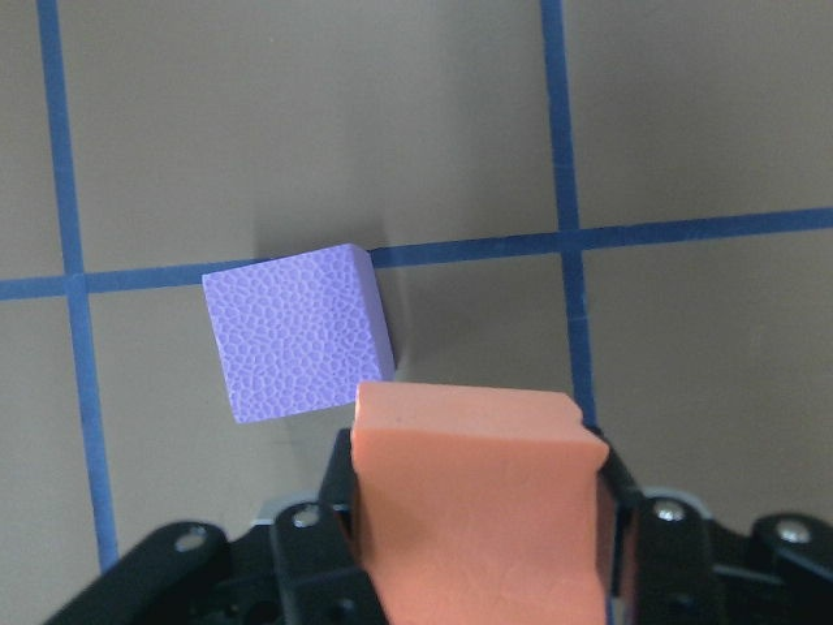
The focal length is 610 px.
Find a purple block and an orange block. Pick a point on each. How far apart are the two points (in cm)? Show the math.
Purple block: at (300, 328), depth ≈ 23.4 cm
Orange block: at (475, 495), depth ≈ 13.0 cm
Difference across the image ≈ 6.8 cm
Depth difference = 23.4 − 13.0 = 10.4 cm
Distance = √(difference across the image² + depth difference²) = √(6.8² + 10.4²) = 12.4 cm
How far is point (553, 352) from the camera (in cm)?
29.1
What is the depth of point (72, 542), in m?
0.302
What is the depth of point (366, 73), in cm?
28.7
